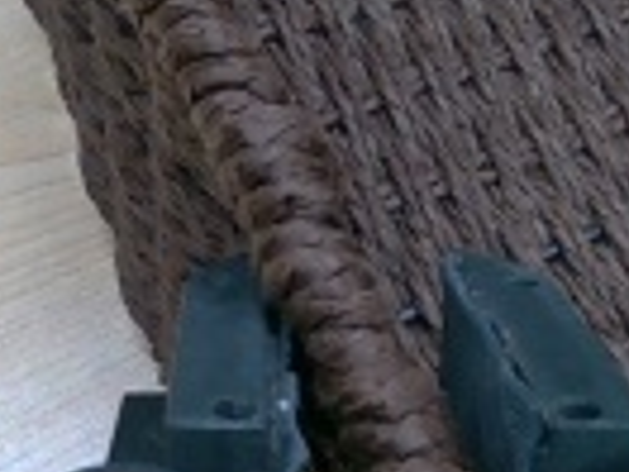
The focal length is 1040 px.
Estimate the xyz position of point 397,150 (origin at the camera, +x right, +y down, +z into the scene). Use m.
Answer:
(0.017, -0.018, 0.220)

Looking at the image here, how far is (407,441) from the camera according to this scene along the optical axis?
0.084m

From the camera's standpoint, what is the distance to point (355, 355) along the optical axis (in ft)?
0.291

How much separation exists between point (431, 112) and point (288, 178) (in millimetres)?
132

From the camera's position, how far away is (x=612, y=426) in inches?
3.00

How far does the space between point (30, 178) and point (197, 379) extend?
15.4 centimetres

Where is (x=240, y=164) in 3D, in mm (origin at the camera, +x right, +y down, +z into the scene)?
(-7, -7, 98)

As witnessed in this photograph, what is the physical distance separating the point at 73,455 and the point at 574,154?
12.0 centimetres

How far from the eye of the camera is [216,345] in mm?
88

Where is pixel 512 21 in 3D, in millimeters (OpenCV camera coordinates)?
(44, -48, 238)

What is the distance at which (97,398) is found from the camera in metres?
0.202

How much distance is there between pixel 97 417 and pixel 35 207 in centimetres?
5.0

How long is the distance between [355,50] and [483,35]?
0.029m

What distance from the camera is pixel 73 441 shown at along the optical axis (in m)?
0.197

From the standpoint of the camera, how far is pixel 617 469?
77 mm

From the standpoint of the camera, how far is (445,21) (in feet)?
0.775

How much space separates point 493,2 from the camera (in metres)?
0.240
